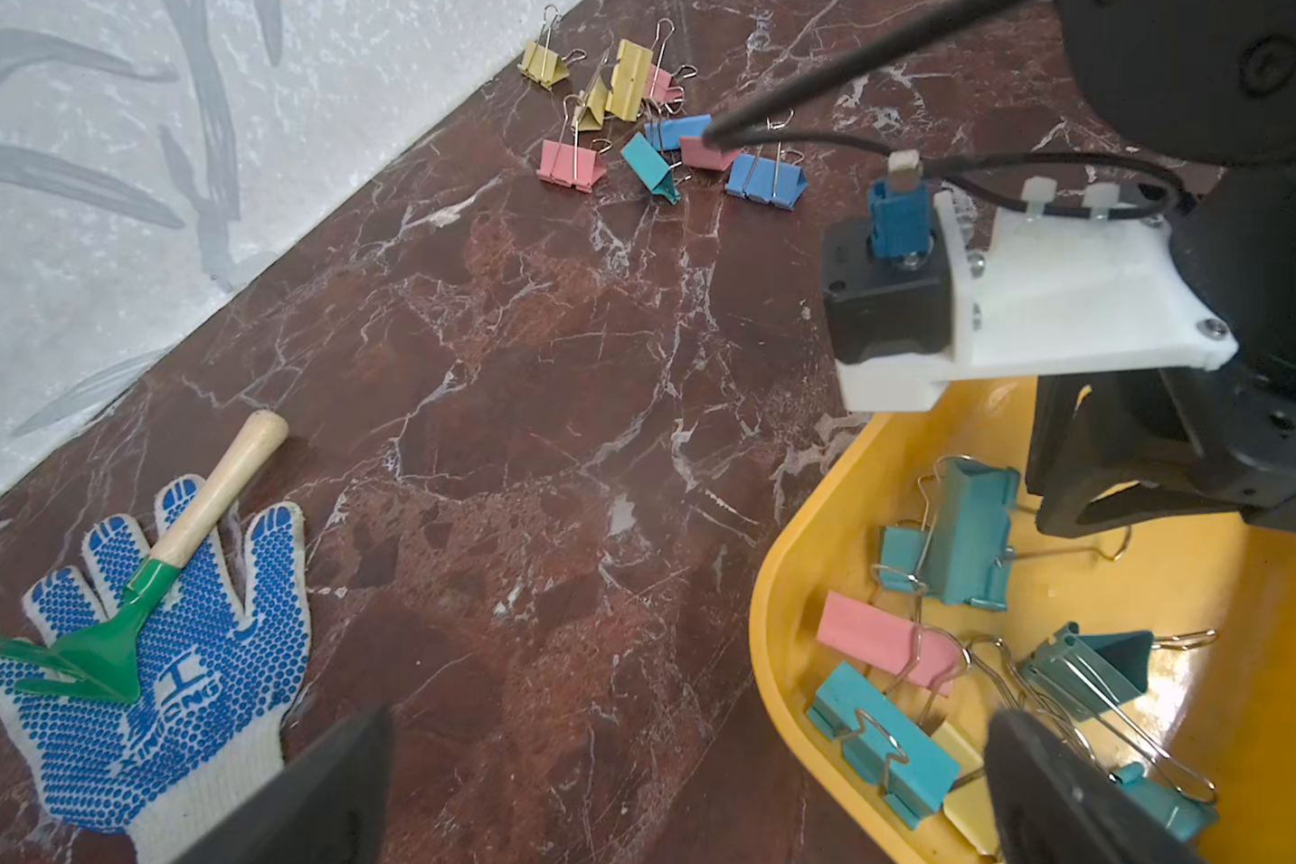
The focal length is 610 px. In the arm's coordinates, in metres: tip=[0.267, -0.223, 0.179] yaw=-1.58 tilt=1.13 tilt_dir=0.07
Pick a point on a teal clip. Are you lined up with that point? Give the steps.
Teal clip: pixel (894, 754)
Going straight down, the gripper lands at: (759, 830)
Error right in the picture ≈ 0.050 m
Error up in the picture ≈ 0.018 m
Picture right, in the arm's axes = (cos(yaw), sin(yaw)) = (cos(-1.58), sin(-1.58)) = (-0.009, -1.000)
Picture up, in the arm's axes = (-sin(yaw), cos(yaw)) = (1.000, -0.009)
Move = error right × picture right + error up × picture up = 0.050 × (-0.009, -1.000) + 0.018 × (1.000, -0.009) = (0.018, -0.050) m
New position = tip + move = (0.267, -0.223) + (0.018, -0.050) = (0.285, -0.273) m
Distance to move = √(0.018² + (-0.050)²) = 0.053 m
Lined up (within 0.02 m)? 0.053 ≥ 0.02, so no
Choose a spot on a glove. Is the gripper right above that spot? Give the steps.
Glove: pixel (146, 770)
Going straight down, the gripper lands at: (759, 830)
Error right in the picture ≈ -0.269 m
Error up in the picture ≈ 0.025 m
Picture right, in the arm's axes = (cos(yaw), sin(yaw)) = (cos(-1.58), sin(-1.58)) = (-0.009, -1.000)
Picture up, in the arm's axes = (-sin(yaw), cos(yaw)) = (1.000, -0.009)
Move = error right × picture right + error up × picture up = -0.269 × (-0.009, -1.000) + 0.025 × (1.000, -0.009) = (0.027, 0.269) m
New position = tip + move = (0.267, -0.223) + (0.027, 0.269) = (0.294, 0.046) m
Distance to move = √(0.027² + 0.269²) = 0.270 m
Lined up (within 0.02 m)? 0.270 ≥ 0.02, so no
